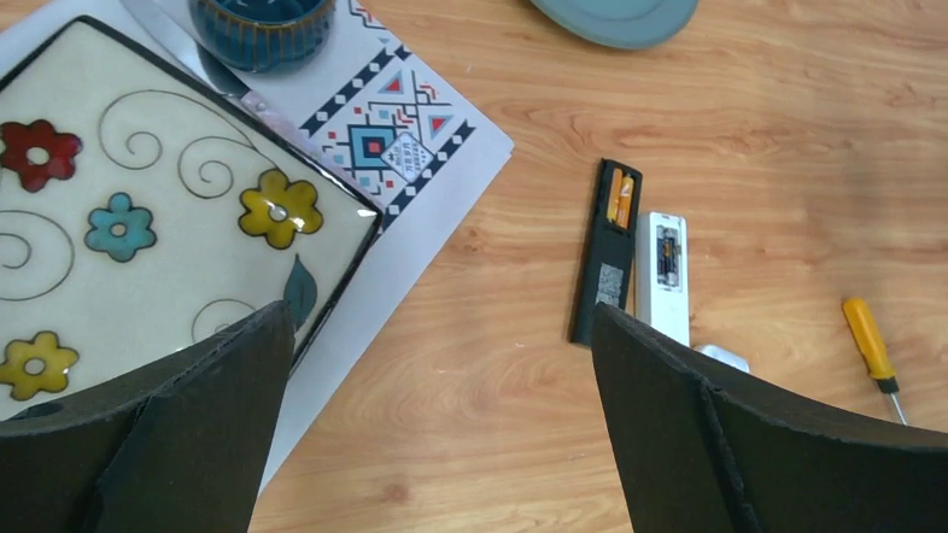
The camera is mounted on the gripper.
Prompt: Always grabbing the leftmost remaining item in view, which of the blue cup or the batteries gets picked second?
Response: the batteries

Prompt: Looking from the camera, should the label 'the blue cup is on the left of the batteries' be rejected?
Response: no

